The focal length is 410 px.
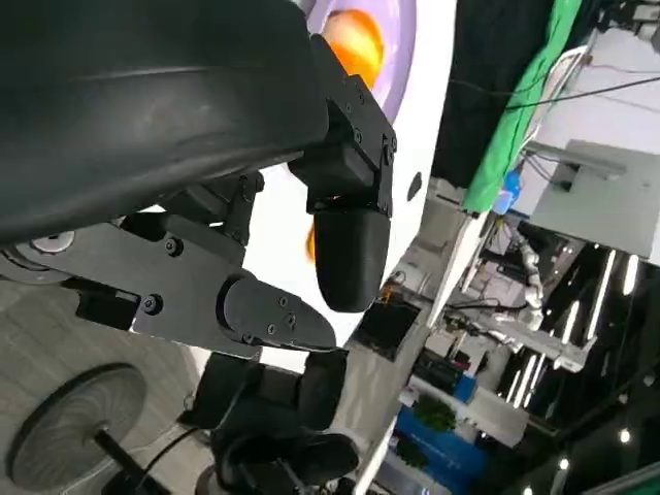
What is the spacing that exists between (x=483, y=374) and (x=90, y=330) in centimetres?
478.4

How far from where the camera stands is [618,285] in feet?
13.591

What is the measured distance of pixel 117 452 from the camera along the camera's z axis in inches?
49.94

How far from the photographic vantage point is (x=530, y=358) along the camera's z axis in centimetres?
479.3

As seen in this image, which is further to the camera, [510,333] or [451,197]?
[510,333]

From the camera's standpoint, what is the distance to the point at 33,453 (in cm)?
109.5

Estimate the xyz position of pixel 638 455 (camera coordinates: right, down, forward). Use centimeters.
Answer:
(225.4, 154.1, 298.5)

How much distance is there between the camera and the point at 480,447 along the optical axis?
4482mm

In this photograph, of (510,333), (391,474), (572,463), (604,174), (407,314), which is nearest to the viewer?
(604,174)

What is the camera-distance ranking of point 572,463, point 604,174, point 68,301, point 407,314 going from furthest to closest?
1. point 572,463
2. point 407,314
3. point 604,174
4. point 68,301

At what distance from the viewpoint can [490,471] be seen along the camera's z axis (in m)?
4.328

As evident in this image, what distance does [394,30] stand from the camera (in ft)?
1.302

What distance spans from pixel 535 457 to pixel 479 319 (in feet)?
9.214

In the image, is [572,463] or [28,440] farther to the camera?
[572,463]

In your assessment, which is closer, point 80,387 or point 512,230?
point 80,387

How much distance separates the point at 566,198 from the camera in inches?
54.77

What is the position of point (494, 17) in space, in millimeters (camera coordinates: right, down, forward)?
(302, -443, 764)

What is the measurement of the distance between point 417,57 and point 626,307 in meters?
4.509

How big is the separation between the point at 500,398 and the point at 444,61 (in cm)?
493.0

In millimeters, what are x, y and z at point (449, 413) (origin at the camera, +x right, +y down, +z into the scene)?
(1311, 1904, 4675)

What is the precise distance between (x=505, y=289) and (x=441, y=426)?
1752 millimetres

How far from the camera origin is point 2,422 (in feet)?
3.304

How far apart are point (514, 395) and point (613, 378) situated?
45.01 inches
